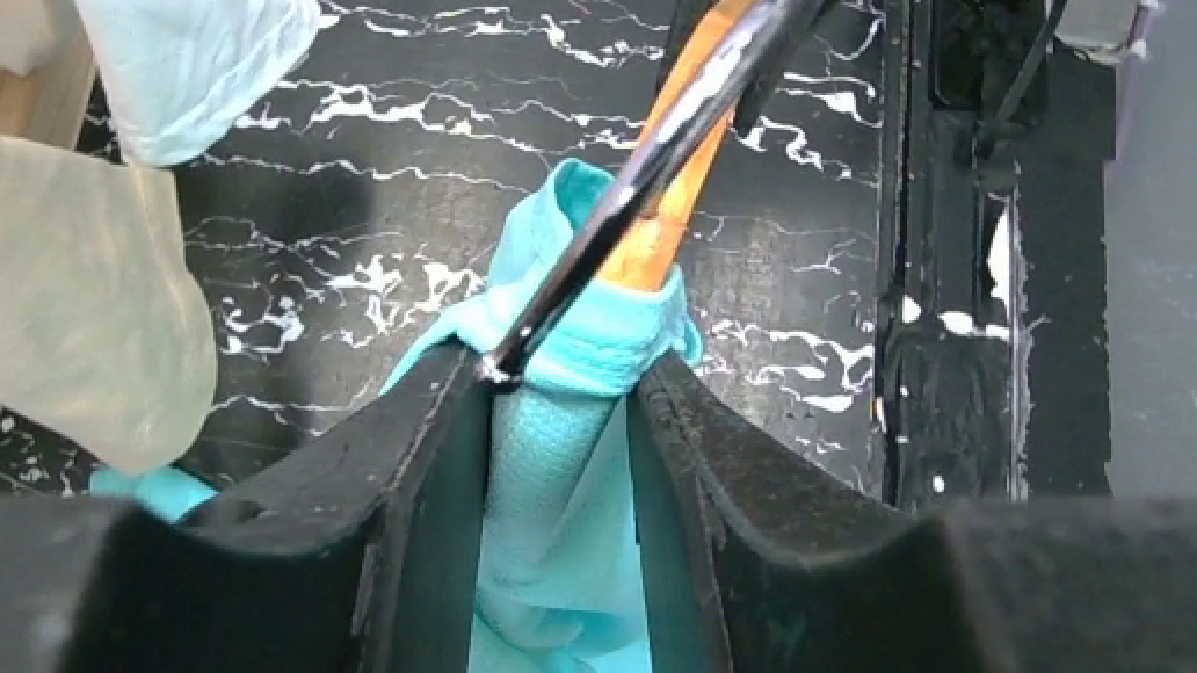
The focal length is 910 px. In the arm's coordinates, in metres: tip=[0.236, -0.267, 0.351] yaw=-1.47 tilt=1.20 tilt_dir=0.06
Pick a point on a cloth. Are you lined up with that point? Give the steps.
Cloth: pixel (19, 263)
Going straight down, the gripper lands at: (556, 351)
Error right in the picture ≈ -0.137 m
Error up in the picture ≈ 0.040 m
Picture right, in the arm's axes = (cos(yaw), sin(yaw)) = (cos(-1.47), sin(-1.47)) = (0.101, -0.995)
Picture up, in the arm's axes = (-sin(yaw), cos(yaw)) = (0.995, 0.101)
Move = error right × picture right + error up × picture up = -0.137 × (0.101, -0.995) + 0.040 × (0.995, 0.101) = (0.026, 0.140) m
Goal = tip + move = (0.236, -0.267) + (0.026, 0.140) = (0.262, -0.127) m
Length of the move = √(0.026² + 0.140²) = 0.142 m
Lined up (within 0.02 m)? 0.142 ≥ 0.02, so no
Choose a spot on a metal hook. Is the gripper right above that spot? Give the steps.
Metal hook: pixel (731, 68)
Going straight down, the gripper lands at: (556, 351)
Error right in the picture ≈ 0.024 m
Error up in the picture ≈ 0.037 m
Picture right, in the arm's axes = (cos(yaw), sin(yaw)) = (cos(-1.47), sin(-1.47)) = (0.101, -0.995)
Picture up, in the arm's axes = (-sin(yaw), cos(yaw)) = (0.995, 0.101)
Move = error right × picture right + error up × picture up = 0.024 × (0.101, -0.995) + 0.037 × (0.995, 0.101) = (0.039, -0.020) m
Goal = tip + move = (0.236, -0.267) + (0.039, -0.020) = (0.275, -0.287) m
Length of the move = √(0.039² + (-0.020)²) = 0.044 m
Lined up (within 0.02 m)? 0.044 ≥ 0.02, so no
